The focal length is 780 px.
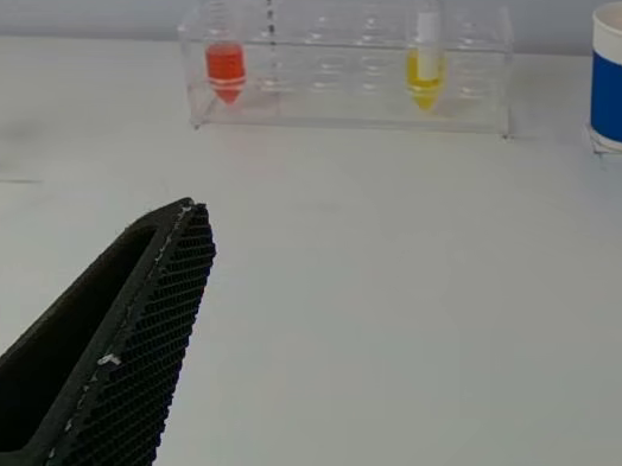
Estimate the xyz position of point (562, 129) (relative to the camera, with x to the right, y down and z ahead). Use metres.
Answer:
(0.192, -0.079, 0.569)

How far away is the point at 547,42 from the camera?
0.708 meters

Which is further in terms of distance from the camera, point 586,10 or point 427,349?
point 586,10

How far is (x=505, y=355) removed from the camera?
373 millimetres

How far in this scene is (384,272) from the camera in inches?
17.13

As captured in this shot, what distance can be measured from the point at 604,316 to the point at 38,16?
1.982ft

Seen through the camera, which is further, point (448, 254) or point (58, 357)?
point (448, 254)

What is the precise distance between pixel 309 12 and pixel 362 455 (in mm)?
501

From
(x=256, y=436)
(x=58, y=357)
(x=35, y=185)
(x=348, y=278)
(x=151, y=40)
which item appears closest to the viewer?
(x=58, y=357)

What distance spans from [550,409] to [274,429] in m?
0.125

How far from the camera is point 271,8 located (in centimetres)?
73.2

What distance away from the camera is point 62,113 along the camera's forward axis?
62.5 centimetres

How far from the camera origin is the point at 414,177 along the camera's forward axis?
51.9 centimetres

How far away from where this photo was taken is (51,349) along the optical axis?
0.314 ft

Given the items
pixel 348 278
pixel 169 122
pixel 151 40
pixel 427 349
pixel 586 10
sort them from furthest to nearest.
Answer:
pixel 151 40, pixel 586 10, pixel 169 122, pixel 348 278, pixel 427 349

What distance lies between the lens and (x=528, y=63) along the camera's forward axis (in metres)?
0.678

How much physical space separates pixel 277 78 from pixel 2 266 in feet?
0.759

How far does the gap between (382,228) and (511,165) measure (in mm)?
119

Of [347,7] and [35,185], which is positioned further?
[347,7]

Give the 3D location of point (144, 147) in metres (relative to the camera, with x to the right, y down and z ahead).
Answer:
(-0.113, -0.060, 0.571)

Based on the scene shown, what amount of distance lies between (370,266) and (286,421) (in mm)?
120

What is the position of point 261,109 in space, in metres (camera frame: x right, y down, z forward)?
(-0.034, -0.092, 0.597)

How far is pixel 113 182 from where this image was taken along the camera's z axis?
1.753 feet
